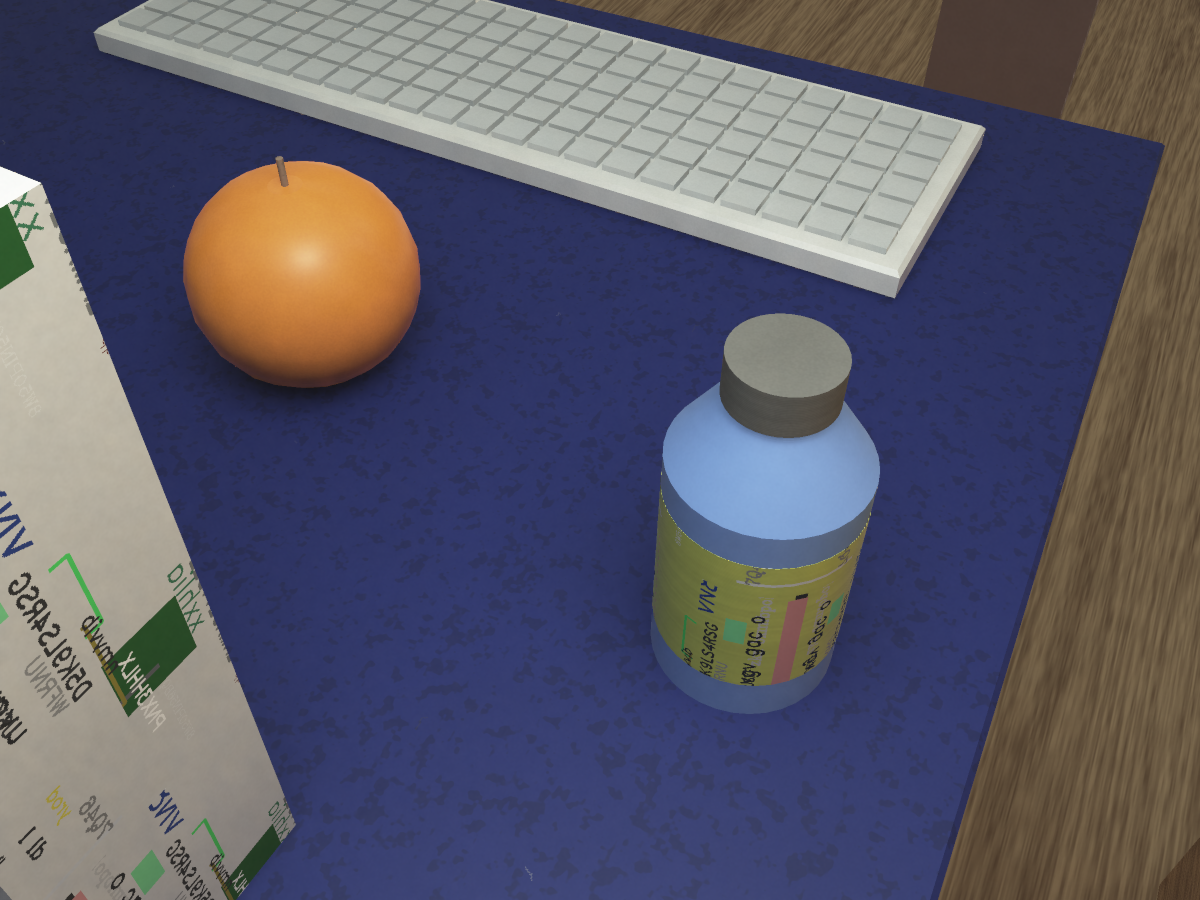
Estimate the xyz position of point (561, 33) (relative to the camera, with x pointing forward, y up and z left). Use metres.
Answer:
(0.589, 0.214, 0.020)

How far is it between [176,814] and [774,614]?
151 mm

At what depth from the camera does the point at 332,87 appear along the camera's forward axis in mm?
553

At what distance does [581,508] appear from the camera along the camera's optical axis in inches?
15.24

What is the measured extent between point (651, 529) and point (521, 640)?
60 mm

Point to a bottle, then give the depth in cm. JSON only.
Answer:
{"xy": [761, 519], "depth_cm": 27.5}

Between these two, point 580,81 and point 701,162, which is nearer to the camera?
point 701,162

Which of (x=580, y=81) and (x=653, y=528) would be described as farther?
(x=580, y=81)

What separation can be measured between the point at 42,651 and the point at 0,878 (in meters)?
0.047

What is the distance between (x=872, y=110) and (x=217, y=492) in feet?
1.129

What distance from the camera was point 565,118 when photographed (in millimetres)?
531

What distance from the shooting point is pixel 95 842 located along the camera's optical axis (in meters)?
0.232

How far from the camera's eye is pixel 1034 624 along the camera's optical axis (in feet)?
3.724

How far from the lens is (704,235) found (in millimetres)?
490

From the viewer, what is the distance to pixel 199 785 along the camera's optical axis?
25.8 centimetres

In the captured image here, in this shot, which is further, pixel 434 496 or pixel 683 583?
pixel 434 496

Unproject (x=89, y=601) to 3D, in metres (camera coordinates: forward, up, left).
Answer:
(0.204, -0.027, 0.091)

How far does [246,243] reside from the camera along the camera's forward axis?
14.73 inches
